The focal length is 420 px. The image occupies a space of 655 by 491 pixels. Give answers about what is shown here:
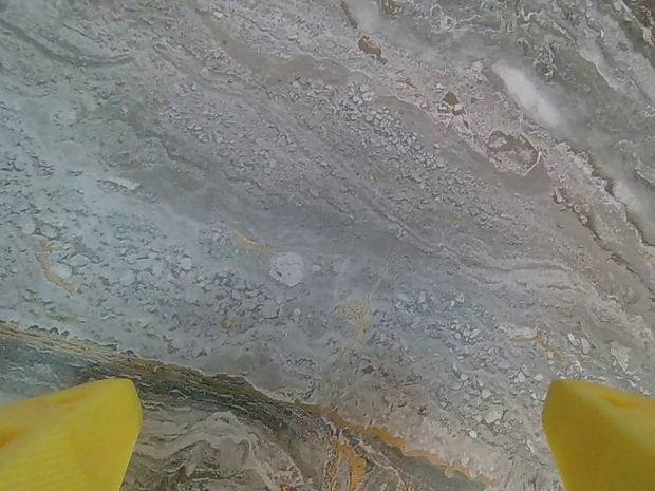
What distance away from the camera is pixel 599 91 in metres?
0.165

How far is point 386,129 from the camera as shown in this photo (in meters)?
0.141

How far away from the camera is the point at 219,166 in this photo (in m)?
0.126

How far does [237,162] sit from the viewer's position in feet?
0.420

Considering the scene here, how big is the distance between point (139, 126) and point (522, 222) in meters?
0.131

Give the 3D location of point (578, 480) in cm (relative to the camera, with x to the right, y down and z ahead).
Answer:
(5.0, 4.7, 8.1)

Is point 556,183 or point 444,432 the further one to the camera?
point 556,183

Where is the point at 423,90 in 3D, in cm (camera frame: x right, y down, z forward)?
(3.4, -5.5, 14.7)

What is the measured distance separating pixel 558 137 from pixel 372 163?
0.078m

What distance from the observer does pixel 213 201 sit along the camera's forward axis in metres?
0.124

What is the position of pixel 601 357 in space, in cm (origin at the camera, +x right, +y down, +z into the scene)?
(9.9, 4.0, 14.6)

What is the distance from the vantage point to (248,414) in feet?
0.385

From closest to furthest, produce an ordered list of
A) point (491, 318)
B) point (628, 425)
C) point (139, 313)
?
point (628, 425)
point (139, 313)
point (491, 318)

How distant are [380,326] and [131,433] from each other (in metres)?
0.073

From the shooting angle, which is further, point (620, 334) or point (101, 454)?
point (620, 334)

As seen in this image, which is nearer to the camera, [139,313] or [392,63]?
[139,313]

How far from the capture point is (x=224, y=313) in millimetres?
120

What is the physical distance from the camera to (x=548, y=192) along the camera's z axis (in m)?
0.152

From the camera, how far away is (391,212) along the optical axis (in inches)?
5.38

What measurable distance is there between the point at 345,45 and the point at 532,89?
2.96 inches

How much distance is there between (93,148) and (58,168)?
0.035 feet

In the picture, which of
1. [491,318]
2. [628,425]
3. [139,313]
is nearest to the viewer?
[628,425]

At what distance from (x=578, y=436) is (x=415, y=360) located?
0.055 metres
